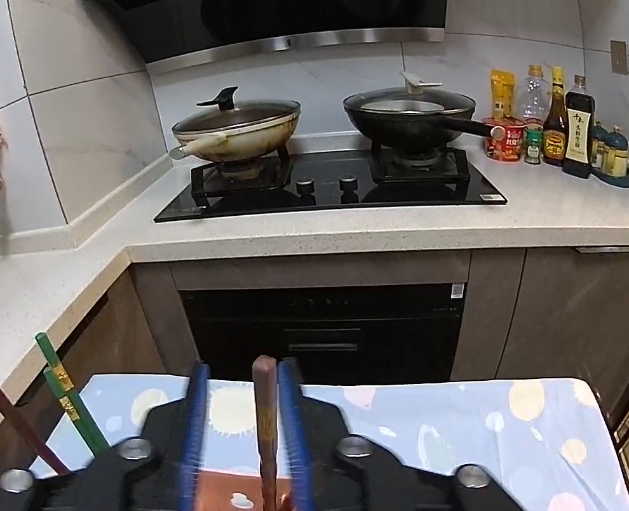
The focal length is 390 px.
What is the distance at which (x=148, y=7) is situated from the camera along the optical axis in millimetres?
844

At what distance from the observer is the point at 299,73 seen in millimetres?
1090

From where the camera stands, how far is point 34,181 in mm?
674

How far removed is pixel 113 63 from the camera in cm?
89.0

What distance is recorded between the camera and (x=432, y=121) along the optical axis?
0.756m

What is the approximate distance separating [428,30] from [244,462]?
1.097m

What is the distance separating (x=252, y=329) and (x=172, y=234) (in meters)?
0.262

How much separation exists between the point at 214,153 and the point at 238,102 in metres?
0.170

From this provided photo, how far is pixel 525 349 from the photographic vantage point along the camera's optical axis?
0.793m

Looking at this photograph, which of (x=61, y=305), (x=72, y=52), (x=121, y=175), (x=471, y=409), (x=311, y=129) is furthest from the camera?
(x=311, y=129)

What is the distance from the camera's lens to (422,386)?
0.410 meters

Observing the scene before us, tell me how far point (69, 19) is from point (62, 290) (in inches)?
25.98

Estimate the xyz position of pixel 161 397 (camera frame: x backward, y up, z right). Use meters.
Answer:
(-0.423, -0.170, -0.179)

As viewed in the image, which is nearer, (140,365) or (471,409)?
(471,409)

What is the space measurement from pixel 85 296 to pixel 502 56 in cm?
127.2

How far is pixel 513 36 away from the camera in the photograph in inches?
38.22

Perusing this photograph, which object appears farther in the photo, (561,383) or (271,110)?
(271,110)

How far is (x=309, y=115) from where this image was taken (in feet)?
3.784

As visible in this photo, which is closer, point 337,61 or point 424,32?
point 424,32

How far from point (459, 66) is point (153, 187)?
0.982 meters

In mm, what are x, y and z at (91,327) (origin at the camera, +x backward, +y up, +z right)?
(-605, -126, -389)

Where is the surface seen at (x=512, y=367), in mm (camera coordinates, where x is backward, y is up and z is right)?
(-821, -251, 478)

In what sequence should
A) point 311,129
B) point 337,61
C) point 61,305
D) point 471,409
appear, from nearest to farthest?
point 471,409, point 61,305, point 337,61, point 311,129
